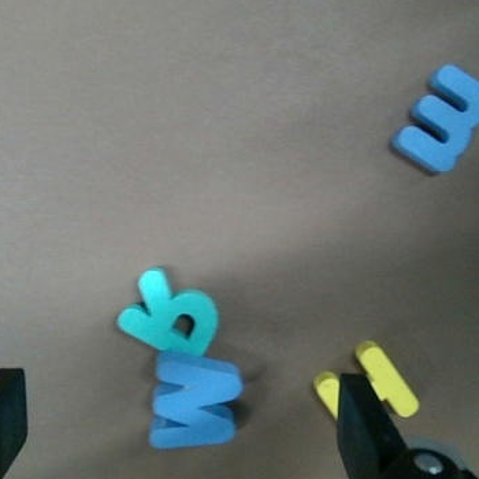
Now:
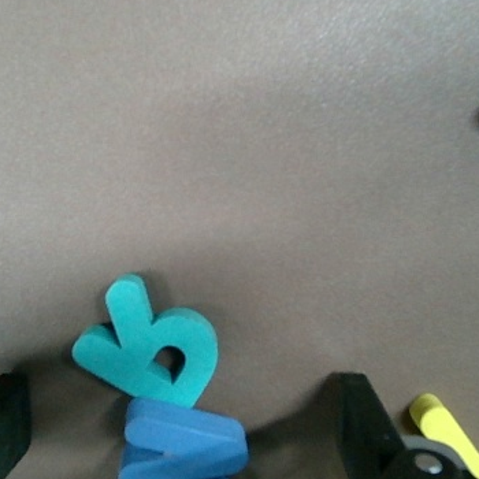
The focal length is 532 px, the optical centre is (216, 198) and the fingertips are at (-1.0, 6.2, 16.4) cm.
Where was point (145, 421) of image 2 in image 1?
[170, 364]
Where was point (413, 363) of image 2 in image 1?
[356, 320]
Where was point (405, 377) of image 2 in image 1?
[350, 330]
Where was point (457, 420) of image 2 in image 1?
[390, 360]
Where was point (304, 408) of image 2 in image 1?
[282, 353]
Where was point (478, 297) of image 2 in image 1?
[396, 271]
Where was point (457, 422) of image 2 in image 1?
[390, 361]
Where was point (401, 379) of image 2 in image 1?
[348, 332]
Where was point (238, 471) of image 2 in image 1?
[236, 397]
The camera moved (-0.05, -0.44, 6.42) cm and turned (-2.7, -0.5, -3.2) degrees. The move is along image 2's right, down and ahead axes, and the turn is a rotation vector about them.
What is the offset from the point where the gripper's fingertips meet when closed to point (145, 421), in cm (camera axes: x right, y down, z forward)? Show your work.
Same point in image 1: (170, 364)
Lens distortion: small
Corrected for the turn = (170, 364) rotated by (2.7, 0.5, 3.2) degrees = (167, 334)
Disparity in y = 334 − 421 = -87 px
Pixels from centre = 334 − 198 = 136 px
Depth = (focal length × move down − pixels from centre × move ahead) ÷ disparity = (532 × (-0.44) − 136 × 6.42) ÷ (-87) = (-234.08 − 873.12) ÷ (-87) = -1107.2 ÷ (-87) = 12.7 cm
Right of the camera = (x − centre x) × depth ÷ focal length = (145 − 216) × 12.7 ÷ 532 = -1.7 cm
Down from the camera = (y − centre y) × depth ÷ focal length = (421 − 198) × 12.7 ÷ 532 = 5.3 cm
Offset = (right, down, depth) − fingertips = (-1.7, 5.3, 12.7) − (-1.0, 6.2, 16.4) = (-0.7, -0.9, -3.7) cm
If I closed now, would that point be between the fingertips? maybe
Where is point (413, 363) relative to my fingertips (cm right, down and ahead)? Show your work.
Same point in image 1: (356, 320)
Lens distortion: small
Corrected for the turn = (356, 320) rotated by (2.7, 0.5, 3.2) degrees = (353, 302)
Disparity in y = 302 − 363 = -61 px
Pixels from centre = 302 − 198 = 104 px
Depth = (focal length × move down − pixels from centre × move ahead) ÷ disparity = (532 × (-0.44) − 104 × 6.42) ÷ (-61) = (-234.08 − 667.68) ÷ (-61) = -901.76 ÷ (-61) = 14.8 cm
Right of the camera = (x − centre x) × depth ÷ focal length = (413 − 216) × 14.8 ÷ 532 = 5.5 cm
Down from the camera = (y − centre y) × depth ÷ focal length = (363 − 198) × 14.8 ÷ 532 = 4.6 cm
Offset = (right, down, depth) − fingertips = (5.5, 4.6, 14.8) − (-1.0, 6.2, 16.4) = (6.5, -1.6, -1.6) cm
If I closed now, would that point be between the fingertips? no
